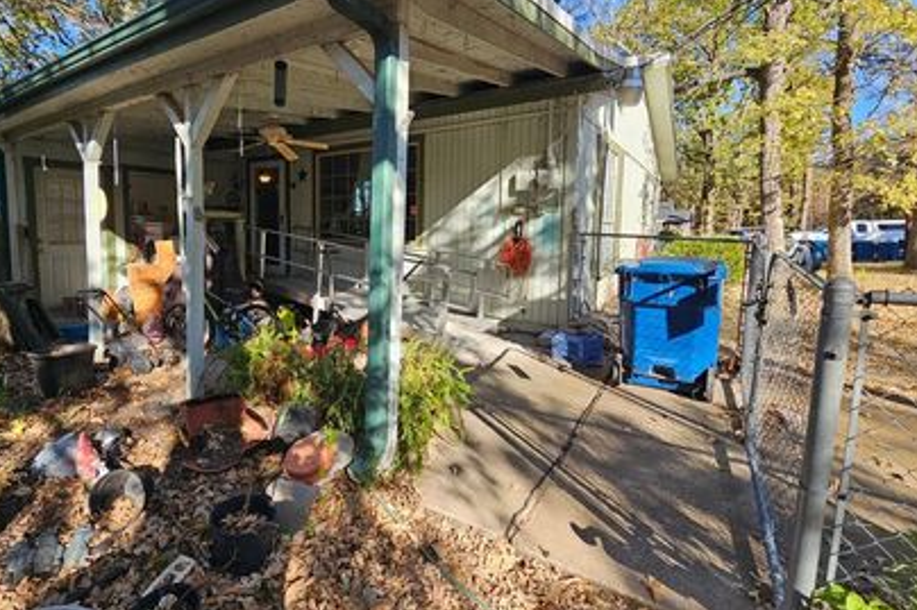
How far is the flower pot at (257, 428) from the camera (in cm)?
354.7
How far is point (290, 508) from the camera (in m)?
2.721
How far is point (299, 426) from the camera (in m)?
3.311
